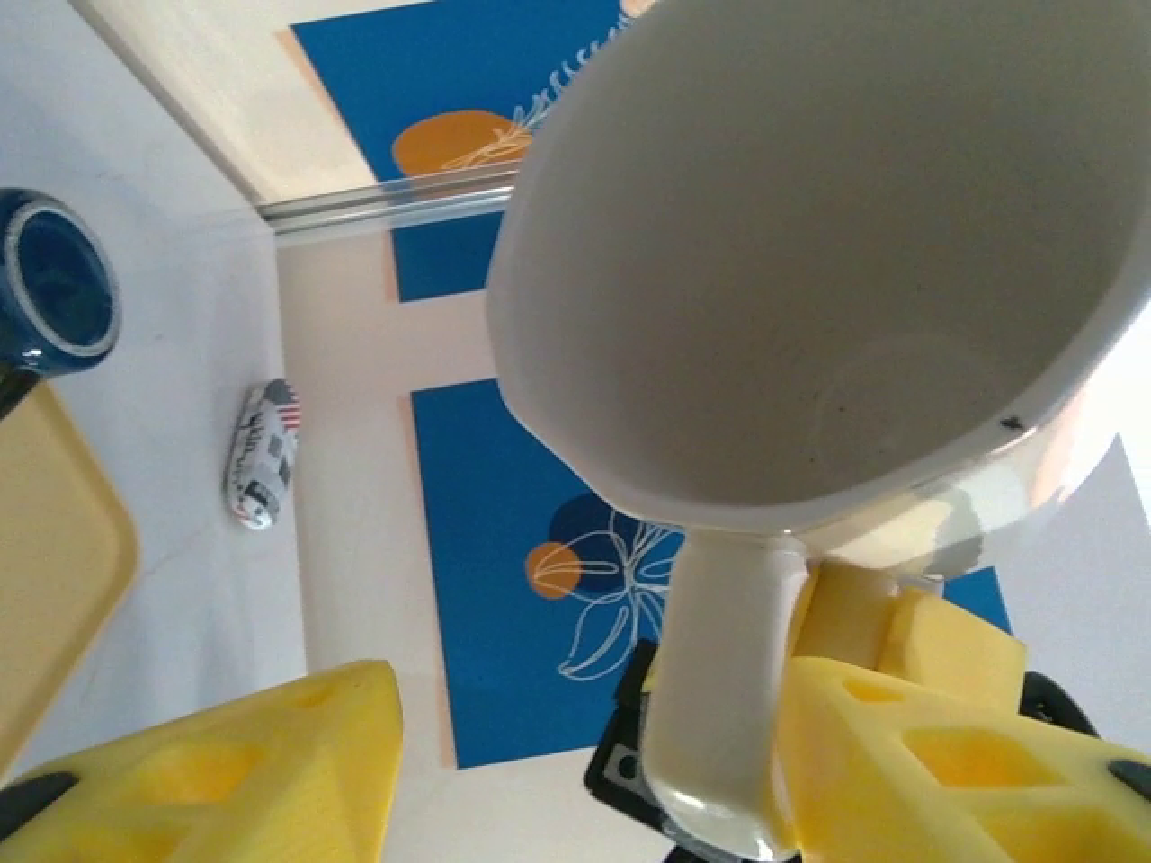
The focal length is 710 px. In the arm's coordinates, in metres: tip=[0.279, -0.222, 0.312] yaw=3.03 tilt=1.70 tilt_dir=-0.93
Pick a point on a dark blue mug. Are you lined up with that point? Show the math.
Dark blue mug: at (58, 286)
Going straight down, the gripper lands: left of the image
Offset right in the image ≈ -0.211 m (measured in the arm's xy plane; from this camera angle, the point appears right of the landing spot)
Offset up in the image ≈ 0.181 m
Image right, in the arm's axes = (cos(yaw), sin(yaw)) = (cos(3.03), sin(3.03)) = (-0.994, 0.111)
Image up, in the arm's axes = (-sin(yaw), cos(yaw)) = (-0.111, -0.994)
Move = offset right * image right + offset up * image up = -0.211 * (-0.994, 0.111) + 0.181 * (-0.111, -0.994) = (0.190, -0.203) m
Target = tip + move = (0.279, -0.222) + (0.190, -0.203) = (0.469, -0.425) m
Distance to move = sqrt(0.190^2 + (-0.203)^2) = 0.278 m
Lined up (within 0.02 m)? 0.278 >= 0.02, so no
